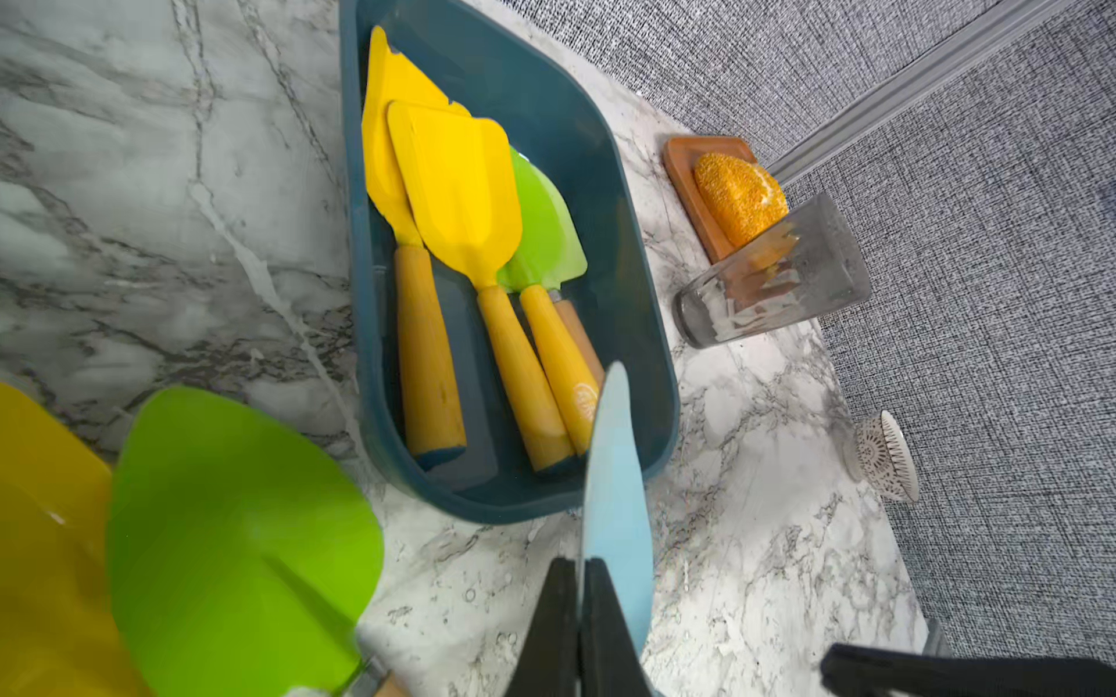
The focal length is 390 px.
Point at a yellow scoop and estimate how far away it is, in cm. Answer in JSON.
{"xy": [451, 151], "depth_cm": 21.1}
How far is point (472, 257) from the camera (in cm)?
21.7
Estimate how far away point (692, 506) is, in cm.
29.7
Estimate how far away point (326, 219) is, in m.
0.187
